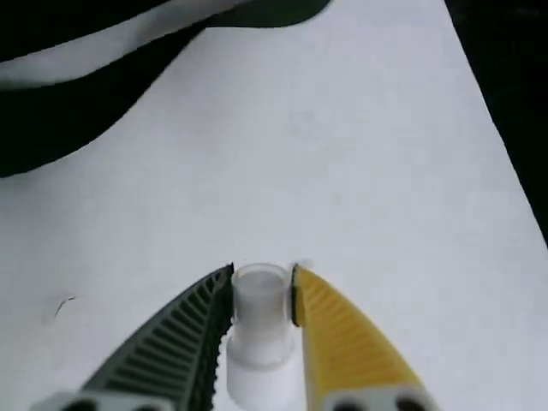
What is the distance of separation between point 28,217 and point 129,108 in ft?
0.269

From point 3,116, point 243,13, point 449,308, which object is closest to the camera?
point 3,116

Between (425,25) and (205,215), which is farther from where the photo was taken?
(425,25)

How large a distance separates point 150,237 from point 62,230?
46 mm

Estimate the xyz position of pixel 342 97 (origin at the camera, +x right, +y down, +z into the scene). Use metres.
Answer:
(0.051, -0.081, 0.283)

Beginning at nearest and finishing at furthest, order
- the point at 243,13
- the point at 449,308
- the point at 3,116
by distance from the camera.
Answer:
the point at 3,116 → the point at 243,13 → the point at 449,308

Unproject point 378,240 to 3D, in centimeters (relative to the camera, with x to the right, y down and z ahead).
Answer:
(7.8, 2.4, 29.0)

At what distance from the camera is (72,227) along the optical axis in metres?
0.216

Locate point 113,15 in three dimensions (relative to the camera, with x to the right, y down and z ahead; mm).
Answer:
(-93, -112, 226)

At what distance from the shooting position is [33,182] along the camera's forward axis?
8.31 inches

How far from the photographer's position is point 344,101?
0.284 m

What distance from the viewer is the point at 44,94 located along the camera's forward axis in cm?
21.2

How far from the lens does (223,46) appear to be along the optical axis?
0.251 metres

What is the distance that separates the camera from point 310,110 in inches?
10.75

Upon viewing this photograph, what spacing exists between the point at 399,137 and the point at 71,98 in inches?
8.94

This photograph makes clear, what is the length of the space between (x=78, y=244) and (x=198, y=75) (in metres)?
0.123

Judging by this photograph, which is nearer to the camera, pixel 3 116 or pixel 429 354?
pixel 3 116

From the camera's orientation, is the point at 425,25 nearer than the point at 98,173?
No

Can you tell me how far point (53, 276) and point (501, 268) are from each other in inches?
13.50

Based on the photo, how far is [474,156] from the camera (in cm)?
33.1

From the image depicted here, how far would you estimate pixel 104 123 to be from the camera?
0.224 m

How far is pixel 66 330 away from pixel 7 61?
0.489ft

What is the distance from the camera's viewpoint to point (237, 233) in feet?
0.820
